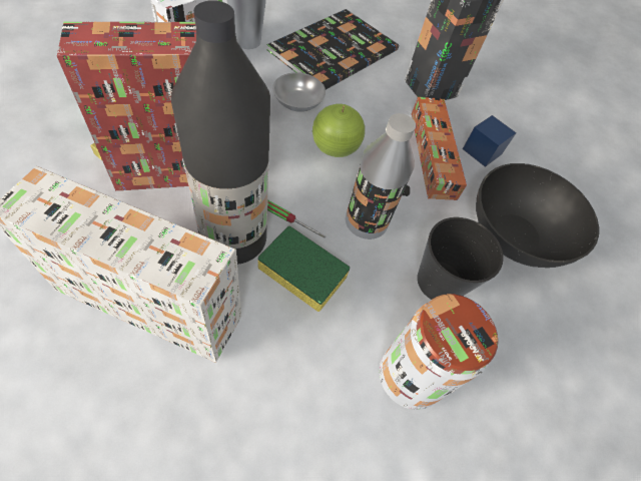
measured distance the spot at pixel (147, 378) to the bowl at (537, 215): 581 mm
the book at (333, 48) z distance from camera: 820 mm
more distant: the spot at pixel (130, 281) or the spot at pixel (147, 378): the spot at pixel (147, 378)
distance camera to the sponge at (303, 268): 541 mm
